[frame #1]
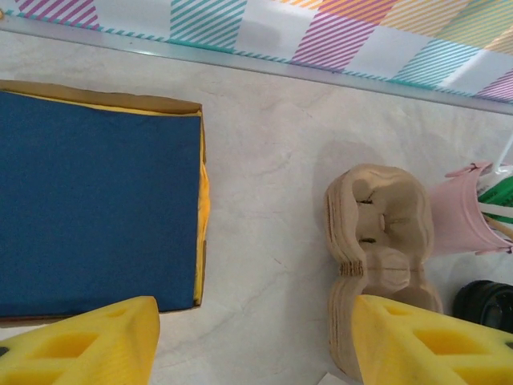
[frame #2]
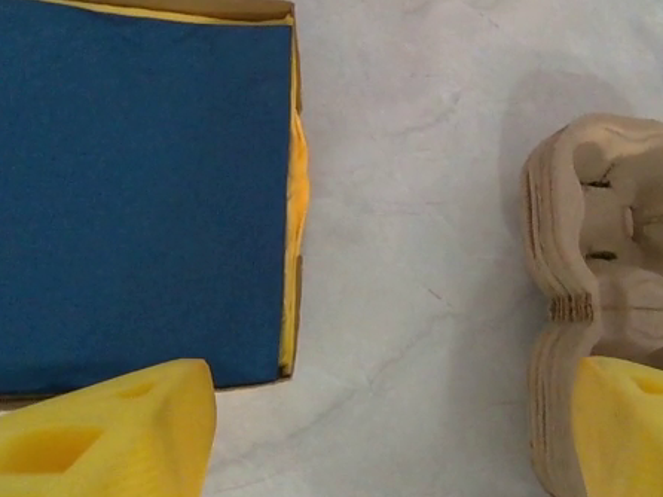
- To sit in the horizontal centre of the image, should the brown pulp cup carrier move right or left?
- Left
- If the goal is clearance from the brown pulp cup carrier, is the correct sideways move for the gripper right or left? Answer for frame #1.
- Left
